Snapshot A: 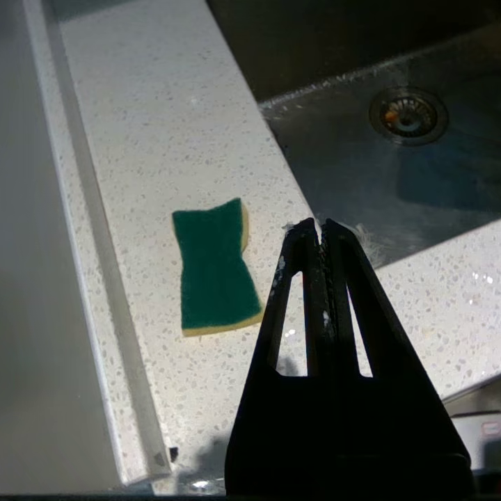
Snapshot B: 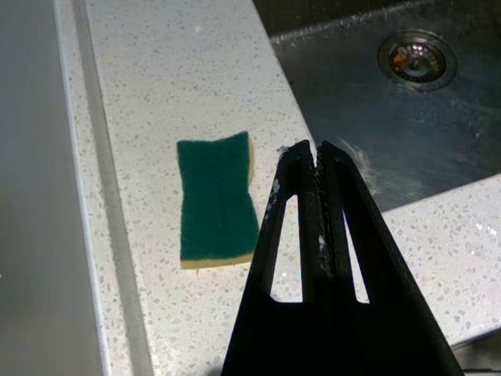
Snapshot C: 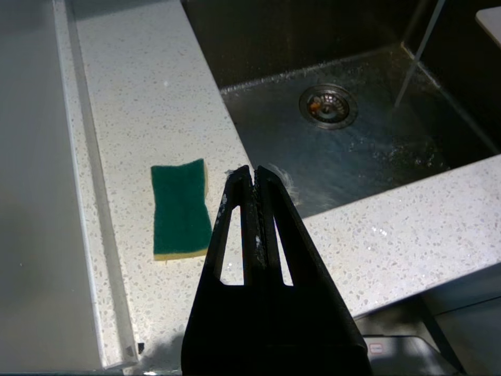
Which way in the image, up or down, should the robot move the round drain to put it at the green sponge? down
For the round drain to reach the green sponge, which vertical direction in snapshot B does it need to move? down
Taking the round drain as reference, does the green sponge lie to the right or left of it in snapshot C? left
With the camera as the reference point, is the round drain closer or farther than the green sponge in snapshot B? farther
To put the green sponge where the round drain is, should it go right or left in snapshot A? right
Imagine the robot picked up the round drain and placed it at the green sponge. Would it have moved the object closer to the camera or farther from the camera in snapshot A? closer
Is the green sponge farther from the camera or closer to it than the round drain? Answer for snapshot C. closer
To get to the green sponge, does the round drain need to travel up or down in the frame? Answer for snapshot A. down
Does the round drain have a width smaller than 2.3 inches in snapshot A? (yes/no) No
